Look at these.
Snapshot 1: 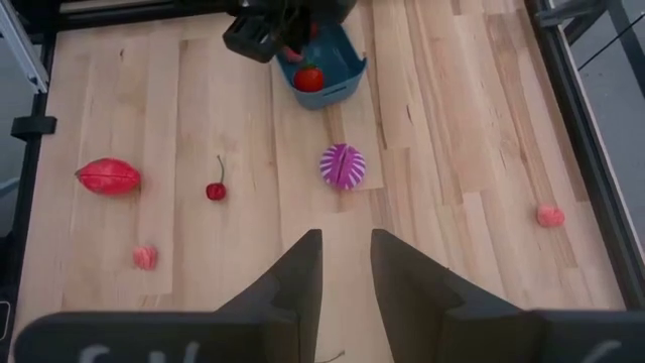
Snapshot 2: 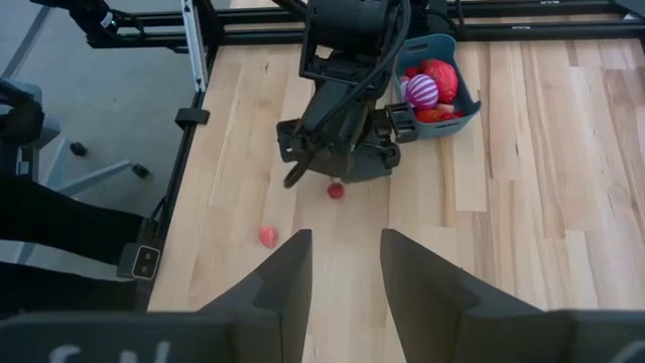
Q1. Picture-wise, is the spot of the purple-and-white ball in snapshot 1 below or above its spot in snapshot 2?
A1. below

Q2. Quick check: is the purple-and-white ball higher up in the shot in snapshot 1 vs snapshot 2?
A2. no

